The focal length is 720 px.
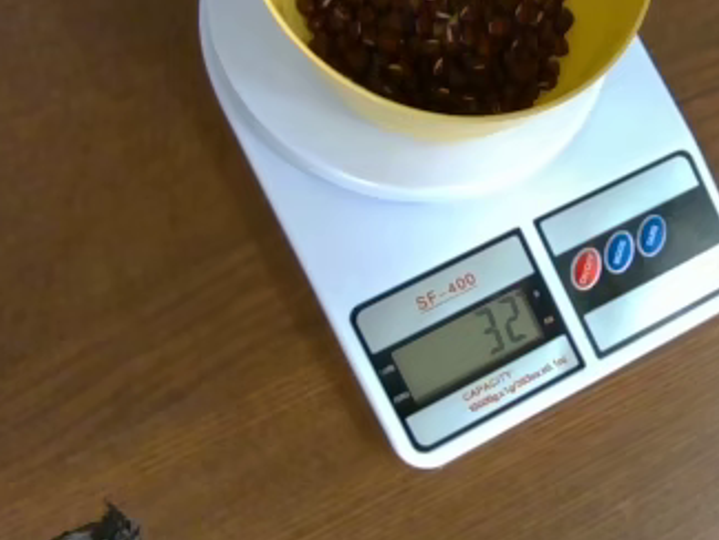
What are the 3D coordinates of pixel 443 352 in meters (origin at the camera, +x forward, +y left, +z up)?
(0.248, -0.030, -0.029)

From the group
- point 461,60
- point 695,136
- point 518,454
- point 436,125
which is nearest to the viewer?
point 436,125

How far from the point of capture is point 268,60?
9.81 inches

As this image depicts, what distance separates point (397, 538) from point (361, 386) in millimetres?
56

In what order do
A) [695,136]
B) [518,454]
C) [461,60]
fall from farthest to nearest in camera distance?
[695,136] > [518,454] > [461,60]

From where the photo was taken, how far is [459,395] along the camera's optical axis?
0.809 feet

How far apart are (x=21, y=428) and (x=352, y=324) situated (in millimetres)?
119

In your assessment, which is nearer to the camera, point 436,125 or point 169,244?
point 436,125

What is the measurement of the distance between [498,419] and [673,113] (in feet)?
0.44

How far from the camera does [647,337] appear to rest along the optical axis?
0.826 feet

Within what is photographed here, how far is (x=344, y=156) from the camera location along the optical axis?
24.5 centimetres

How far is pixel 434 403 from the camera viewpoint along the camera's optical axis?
246 millimetres

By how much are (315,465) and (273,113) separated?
0.401 ft

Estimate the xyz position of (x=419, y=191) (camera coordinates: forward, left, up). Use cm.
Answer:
(24.6, -2.1, 2.6)

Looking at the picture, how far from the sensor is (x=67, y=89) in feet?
0.95

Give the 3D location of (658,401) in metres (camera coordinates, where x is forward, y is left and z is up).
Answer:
(0.262, -0.115, -0.051)

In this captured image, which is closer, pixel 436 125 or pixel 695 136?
pixel 436 125

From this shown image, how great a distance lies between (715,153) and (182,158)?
21.1 cm

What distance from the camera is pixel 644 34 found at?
0.29 meters

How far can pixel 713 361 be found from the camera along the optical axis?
0.26m

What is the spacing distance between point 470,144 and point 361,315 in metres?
0.07

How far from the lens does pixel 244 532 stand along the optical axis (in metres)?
0.26

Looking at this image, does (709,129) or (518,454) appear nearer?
(518,454)
